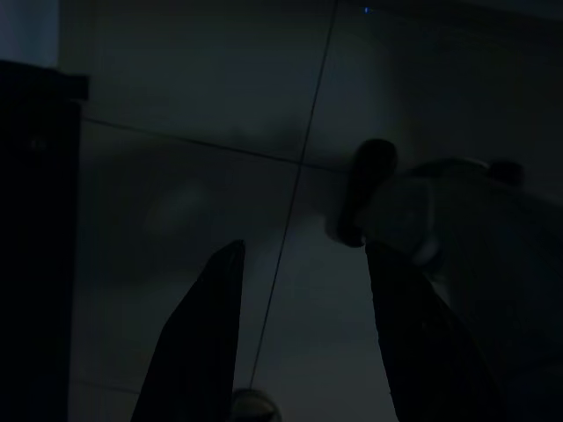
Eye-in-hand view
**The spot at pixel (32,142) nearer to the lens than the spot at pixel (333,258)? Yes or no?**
Yes.

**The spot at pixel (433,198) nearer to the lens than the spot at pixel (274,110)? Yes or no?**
Yes.

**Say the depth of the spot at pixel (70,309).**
65.4 cm.

